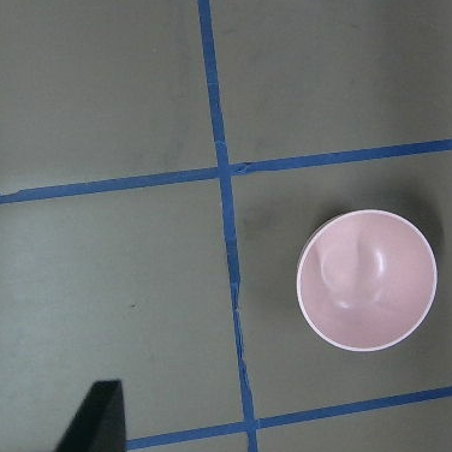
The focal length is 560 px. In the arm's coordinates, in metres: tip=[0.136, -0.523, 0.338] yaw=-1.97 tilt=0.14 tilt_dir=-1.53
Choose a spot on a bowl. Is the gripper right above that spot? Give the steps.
Bowl: at (368, 265)
Going straight down, the gripper lands at: (217, 239)
Offset right in the image ≈ 0.138 m
Offset up in the image ≈ -0.029 m
Image right, in the arm's axes = (cos(yaw), sin(yaw)) = (cos(-1.97), sin(-1.97)) = (-0.389, -0.921)
Image up, in the arm's axes = (-sin(yaw), cos(yaw)) = (0.921, -0.389)
Move = offset right × image right + offset up × image up = 0.138 × (-0.389, -0.921) + (-0.029) × (0.921, -0.389) = (-0.080, -0.116) m
New position = tip + move = (0.136, -0.523) + (-0.080, -0.116) = (0.056, -0.639) m
Length of the move = √((-0.080)² + (-0.116)²) = 0.141 m
Lined up (within 0.02 m)? 0.141 ≥ 0.02, so no
